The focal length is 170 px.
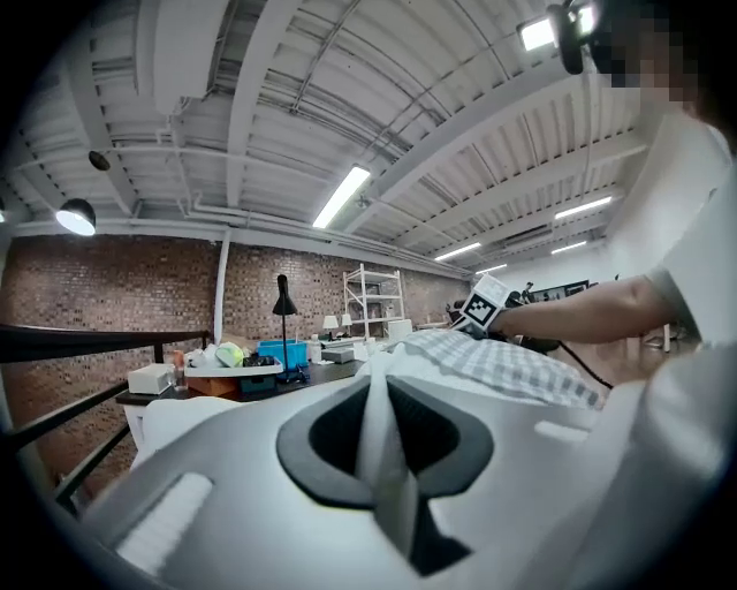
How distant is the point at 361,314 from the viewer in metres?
3.437

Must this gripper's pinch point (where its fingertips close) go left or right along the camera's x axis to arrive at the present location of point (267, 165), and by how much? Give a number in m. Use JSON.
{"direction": "left", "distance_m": 1.135}

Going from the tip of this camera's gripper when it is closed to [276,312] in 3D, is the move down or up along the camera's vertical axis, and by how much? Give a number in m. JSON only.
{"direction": "down", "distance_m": 0.064}

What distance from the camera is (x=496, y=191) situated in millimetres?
2367

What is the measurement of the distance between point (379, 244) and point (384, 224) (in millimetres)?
443

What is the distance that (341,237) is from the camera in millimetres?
3176

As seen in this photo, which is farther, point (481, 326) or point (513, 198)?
point (513, 198)

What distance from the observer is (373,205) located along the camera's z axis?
2.376 metres

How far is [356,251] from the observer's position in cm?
372.8

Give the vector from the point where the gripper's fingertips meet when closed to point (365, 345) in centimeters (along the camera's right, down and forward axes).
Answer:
(-6.7, 33.1, 107.7)

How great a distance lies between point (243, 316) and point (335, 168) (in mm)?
2472

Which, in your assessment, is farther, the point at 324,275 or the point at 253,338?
the point at 324,275

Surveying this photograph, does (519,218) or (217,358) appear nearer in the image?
(217,358)

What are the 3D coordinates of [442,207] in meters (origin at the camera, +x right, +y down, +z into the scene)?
(1.318, -1.586, 3.035)

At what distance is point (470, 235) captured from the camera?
4.120 metres

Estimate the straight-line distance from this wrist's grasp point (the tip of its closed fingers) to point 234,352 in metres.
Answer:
0.737

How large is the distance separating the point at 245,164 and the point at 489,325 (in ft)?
9.159

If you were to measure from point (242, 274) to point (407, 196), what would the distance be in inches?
115.85

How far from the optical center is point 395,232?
3.824m

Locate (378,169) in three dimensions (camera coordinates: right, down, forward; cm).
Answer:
(5.7, -164.6, 209.8)

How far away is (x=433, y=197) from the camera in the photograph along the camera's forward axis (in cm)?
272.5

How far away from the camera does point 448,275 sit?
5.612m

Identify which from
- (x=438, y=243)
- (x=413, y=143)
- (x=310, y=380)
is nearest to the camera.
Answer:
(x=310, y=380)

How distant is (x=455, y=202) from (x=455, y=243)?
68.51 inches

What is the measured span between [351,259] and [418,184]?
196.0 cm

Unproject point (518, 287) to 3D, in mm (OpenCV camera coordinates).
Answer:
(4371, -87, 4374)

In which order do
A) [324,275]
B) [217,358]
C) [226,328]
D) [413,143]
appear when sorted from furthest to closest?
[324,275] > [226,328] > [413,143] > [217,358]
